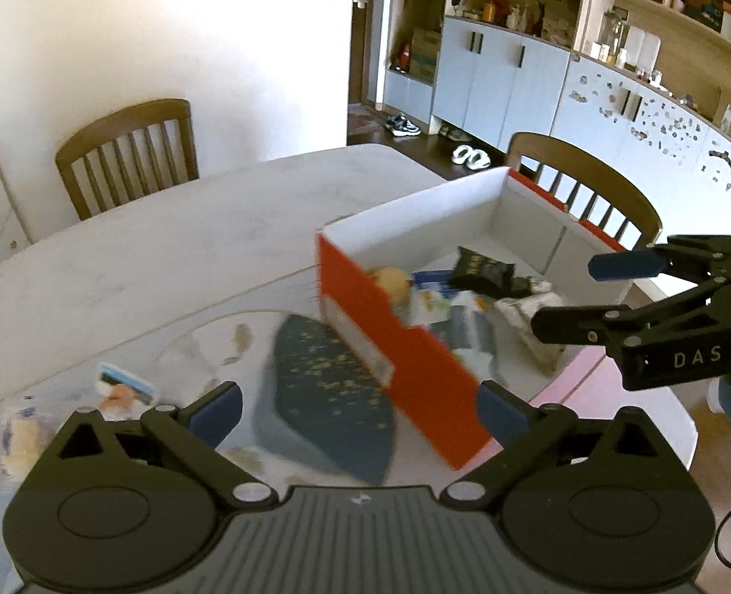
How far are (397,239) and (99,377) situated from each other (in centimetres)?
32.9

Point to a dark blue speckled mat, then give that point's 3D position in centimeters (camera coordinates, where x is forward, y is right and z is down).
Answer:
(325, 392), at (31.7, -3.6, 8.5)

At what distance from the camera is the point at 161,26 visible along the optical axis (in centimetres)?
71.9

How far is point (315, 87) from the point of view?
115.7cm

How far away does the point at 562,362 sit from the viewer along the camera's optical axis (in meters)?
0.343

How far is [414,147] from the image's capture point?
2442 millimetres

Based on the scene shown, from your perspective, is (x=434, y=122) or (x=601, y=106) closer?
(x=601, y=106)

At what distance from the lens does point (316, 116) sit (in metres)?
1.243

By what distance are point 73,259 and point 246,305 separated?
30.7cm

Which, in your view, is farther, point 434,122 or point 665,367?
point 434,122

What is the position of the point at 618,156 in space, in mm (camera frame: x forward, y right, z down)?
(1421, 1280, -706)

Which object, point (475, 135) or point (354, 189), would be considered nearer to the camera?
point (354, 189)

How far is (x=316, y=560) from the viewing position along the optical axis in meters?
0.041

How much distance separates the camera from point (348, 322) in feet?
1.064

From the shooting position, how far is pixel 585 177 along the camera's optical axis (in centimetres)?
73.6

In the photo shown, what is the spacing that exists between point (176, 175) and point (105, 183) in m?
0.247

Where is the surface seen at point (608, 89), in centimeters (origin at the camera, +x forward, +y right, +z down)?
(129.1, 120.9, -102.5)

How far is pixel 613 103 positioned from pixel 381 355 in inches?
73.73
